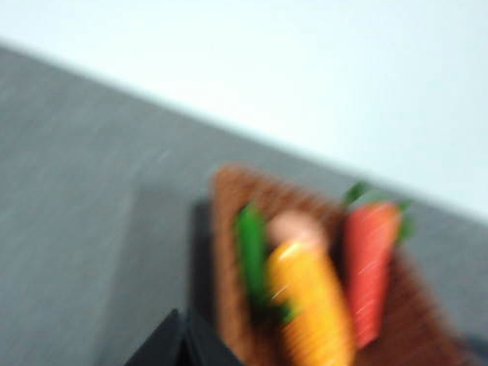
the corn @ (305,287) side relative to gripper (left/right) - right
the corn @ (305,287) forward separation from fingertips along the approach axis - 19cm
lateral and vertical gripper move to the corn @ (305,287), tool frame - right by 9cm, down by 10cm
